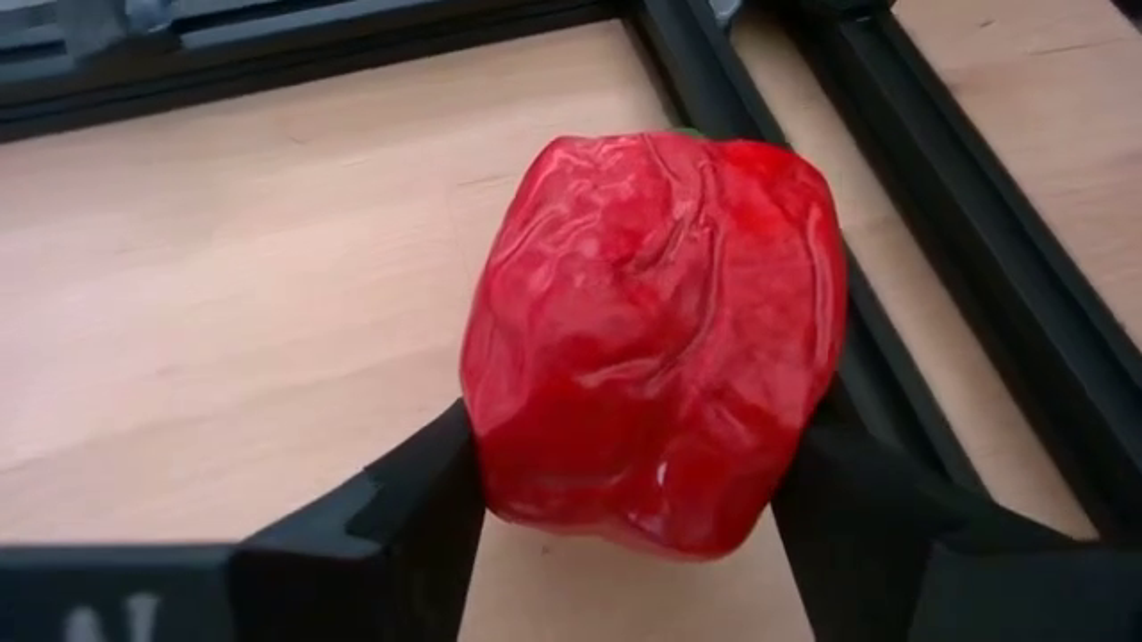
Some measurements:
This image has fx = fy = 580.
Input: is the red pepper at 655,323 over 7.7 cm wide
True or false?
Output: False.
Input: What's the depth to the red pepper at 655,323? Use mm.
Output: 77
